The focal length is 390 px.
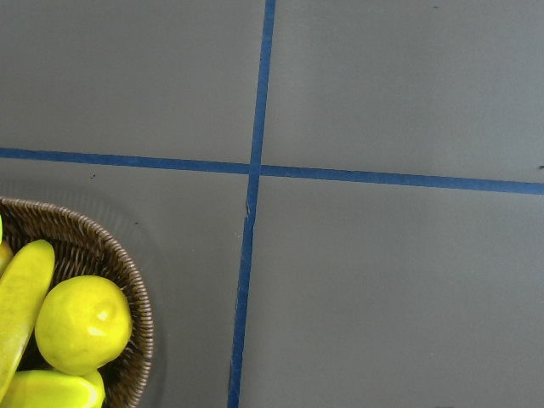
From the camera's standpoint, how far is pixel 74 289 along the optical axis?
0.312 m

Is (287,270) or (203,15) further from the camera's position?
(203,15)

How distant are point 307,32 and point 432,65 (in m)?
0.123

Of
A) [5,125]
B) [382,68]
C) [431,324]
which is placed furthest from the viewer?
[5,125]

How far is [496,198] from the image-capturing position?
1.163ft

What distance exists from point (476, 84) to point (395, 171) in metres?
0.111

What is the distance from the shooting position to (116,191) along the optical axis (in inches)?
15.10

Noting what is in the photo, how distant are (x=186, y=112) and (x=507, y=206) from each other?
1.019 feet

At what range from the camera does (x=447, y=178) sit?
0.360 metres

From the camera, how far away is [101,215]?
0.382 meters

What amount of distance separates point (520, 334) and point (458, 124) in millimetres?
194

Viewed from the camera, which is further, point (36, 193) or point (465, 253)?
point (36, 193)

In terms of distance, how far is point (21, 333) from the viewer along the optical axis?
0.301 metres

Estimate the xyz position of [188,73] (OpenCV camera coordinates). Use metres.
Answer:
(-0.084, -0.128, 0.389)

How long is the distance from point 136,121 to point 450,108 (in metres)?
0.301

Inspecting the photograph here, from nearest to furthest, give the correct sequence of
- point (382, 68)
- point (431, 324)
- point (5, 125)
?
point (431, 324)
point (382, 68)
point (5, 125)

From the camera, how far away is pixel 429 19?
374mm

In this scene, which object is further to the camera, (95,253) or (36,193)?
(36,193)

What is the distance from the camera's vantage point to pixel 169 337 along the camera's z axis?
0.366 metres

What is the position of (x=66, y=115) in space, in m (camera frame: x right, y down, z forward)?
(-0.208, -0.088, 0.396)

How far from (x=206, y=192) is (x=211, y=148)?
0.142 feet

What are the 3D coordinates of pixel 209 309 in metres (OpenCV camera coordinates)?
(-0.059, 0.100, 0.365)

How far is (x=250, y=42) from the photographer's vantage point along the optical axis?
0.387 metres
